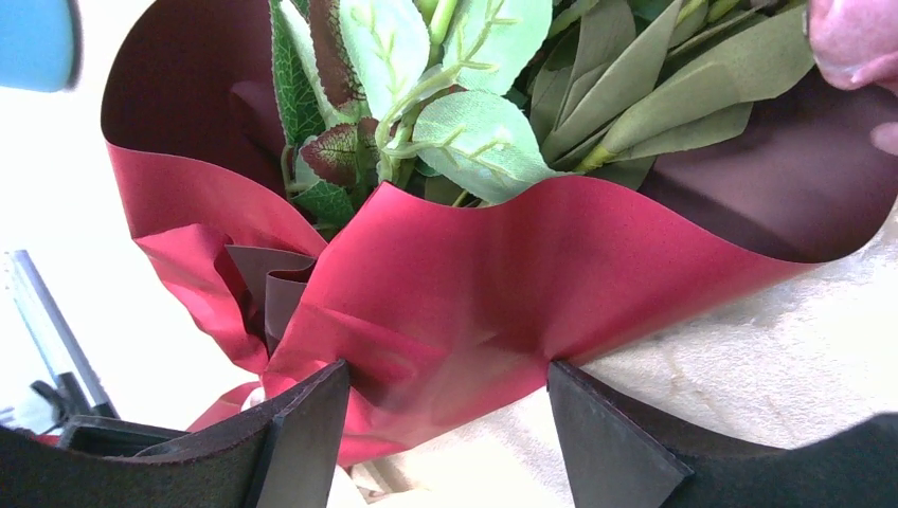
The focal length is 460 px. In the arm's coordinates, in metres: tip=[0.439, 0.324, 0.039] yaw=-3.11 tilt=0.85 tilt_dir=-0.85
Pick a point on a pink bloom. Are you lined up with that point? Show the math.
Pink bloom: at (852, 25)
Where the gripper would land, going straight down: (449, 372)
Error right in the picture ≈ 0.093 m
Error up in the picture ≈ 0.087 m
Picture right, in the arm's axes = (cos(yaw), sin(yaw)) = (cos(-3.11), sin(-3.11)) = (-1.000, -0.032)
Picture up, in the arm's axes = (-sin(yaw), cos(yaw)) = (0.032, -1.000)
Move = error right * picture right + error up * picture up = 0.093 * (-1.000, -0.032) + 0.087 * (0.032, -1.000) = (-0.090, -0.090) m
Target = tip + move = (0.439, 0.324) + (-0.090, -0.090) = (0.349, 0.234) m
Length of the move = sqrt((-0.090)^2 + (-0.090)^2) = 0.127 m
Lined up (within 0.02 m)? 0.127 >= 0.02, so no
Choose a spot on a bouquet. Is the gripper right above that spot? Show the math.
Bouquet: at (503, 156)
Where the gripper would land, going straight down: (449, 372)
Error right in the picture ≈ 0.028 m
Error up in the picture ≈ 0.065 m
Picture right, in the arm's axes = (cos(yaw), sin(yaw)) = (cos(-3.11), sin(-3.11)) = (-1.000, -0.032)
Picture up, in the arm's axes = (-sin(yaw), cos(yaw)) = (0.032, -1.000)
Move = error right * picture right + error up * picture up = 0.028 * (-1.000, -0.032) + 0.065 * (0.032, -1.000) = (-0.026, -0.066) m
Target = tip + move = (0.439, 0.324) + (-0.026, -0.066) = (0.413, 0.258) m
Length of the move = sqrt((-0.026)^2 + (-0.066)^2) = 0.071 m
Lined up (within 0.02 m)? 0.071 >= 0.02, so no
